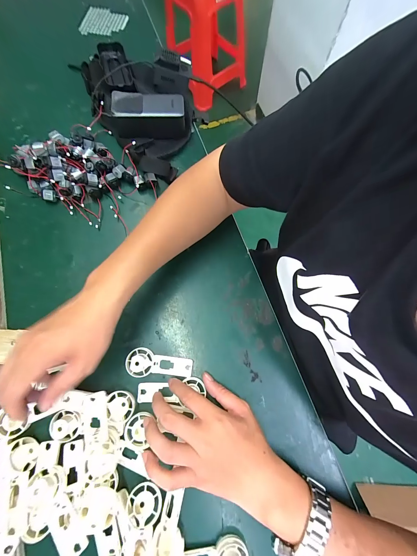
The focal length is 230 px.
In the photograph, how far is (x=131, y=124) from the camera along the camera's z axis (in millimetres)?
434

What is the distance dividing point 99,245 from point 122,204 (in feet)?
0.28

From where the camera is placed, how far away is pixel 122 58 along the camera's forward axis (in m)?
0.48

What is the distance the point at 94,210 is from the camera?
42.2cm

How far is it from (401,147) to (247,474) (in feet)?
1.06

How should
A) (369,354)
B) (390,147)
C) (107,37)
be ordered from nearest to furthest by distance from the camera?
(390,147)
(369,354)
(107,37)

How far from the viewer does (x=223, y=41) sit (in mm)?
1427

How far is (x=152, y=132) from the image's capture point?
0.45m

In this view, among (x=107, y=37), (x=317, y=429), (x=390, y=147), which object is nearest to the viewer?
(x=390, y=147)

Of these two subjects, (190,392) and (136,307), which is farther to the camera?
(136,307)

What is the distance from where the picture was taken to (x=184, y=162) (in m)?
0.45

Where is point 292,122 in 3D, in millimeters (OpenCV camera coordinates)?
(87, -161, 240)

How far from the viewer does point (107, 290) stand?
0.863 feet

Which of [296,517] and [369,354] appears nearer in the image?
[369,354]

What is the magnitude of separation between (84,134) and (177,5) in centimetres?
121.1

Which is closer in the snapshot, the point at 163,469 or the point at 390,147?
the point at 390,147

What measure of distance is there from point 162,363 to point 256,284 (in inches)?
7.49

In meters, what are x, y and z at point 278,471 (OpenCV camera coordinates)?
(0.078, 0.216, 0.258)

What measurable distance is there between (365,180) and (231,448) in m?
0.29

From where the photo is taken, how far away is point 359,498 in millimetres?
839

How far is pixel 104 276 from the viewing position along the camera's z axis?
269mm

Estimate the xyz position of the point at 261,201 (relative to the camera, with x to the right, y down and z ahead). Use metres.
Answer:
(0.072, -0.103, 0.313)

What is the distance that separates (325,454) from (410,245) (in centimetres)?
29.3
